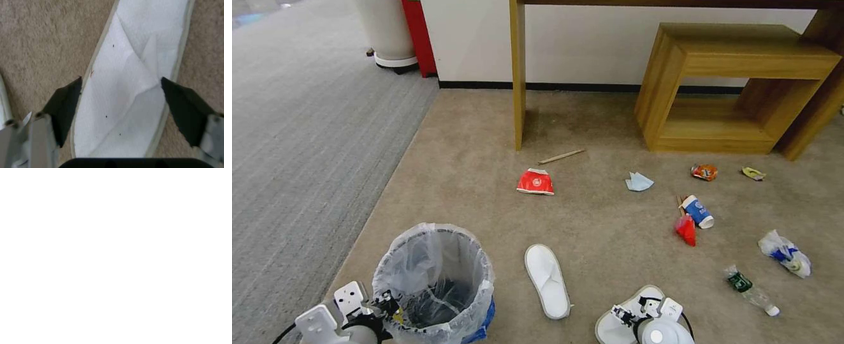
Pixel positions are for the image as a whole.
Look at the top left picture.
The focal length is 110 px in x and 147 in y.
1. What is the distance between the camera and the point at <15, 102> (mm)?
Roughly 175 mm from the viewpoint.
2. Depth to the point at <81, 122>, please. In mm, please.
The depth is 155 mm.
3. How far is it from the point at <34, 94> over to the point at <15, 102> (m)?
0.040 m or so.
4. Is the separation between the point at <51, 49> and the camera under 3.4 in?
no
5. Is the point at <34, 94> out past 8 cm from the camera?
yes
